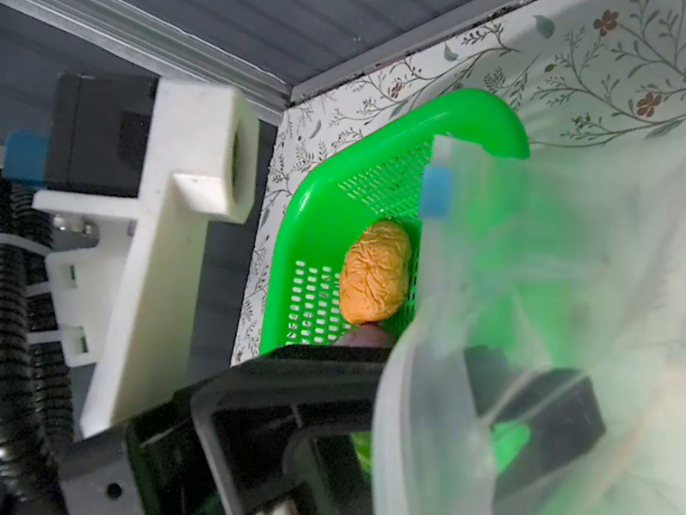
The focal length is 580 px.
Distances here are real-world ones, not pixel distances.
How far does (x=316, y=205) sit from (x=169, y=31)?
38.5 cm

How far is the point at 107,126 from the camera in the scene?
0.15 metres

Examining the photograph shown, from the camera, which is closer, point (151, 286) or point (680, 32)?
point (151, 286)

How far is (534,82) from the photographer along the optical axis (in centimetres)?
43.0

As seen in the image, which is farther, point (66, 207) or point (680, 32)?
point (680, 32)

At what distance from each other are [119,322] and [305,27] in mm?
592

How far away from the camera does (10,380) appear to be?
13.9 centimetres

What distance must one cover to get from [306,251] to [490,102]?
0.23 m

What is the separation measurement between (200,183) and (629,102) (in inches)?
12.23

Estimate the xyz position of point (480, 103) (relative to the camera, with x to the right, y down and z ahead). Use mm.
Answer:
(82, -84, 330)

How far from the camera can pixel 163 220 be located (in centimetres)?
15.0

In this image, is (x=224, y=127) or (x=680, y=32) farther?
(x=680, y=32)

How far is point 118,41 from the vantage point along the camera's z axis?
28.84 inches

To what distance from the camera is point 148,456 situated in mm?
122

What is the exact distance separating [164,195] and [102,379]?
0.04 meters

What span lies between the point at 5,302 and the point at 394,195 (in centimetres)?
34.6

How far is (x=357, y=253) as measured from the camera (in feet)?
1.58

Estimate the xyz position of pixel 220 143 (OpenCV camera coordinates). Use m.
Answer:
(-0.029, -0.027, 0.151)

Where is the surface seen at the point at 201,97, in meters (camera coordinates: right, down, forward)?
(-0.034, -0.038, 0.153)

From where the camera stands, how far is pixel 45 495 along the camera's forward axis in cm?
14.1

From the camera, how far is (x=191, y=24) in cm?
73.6
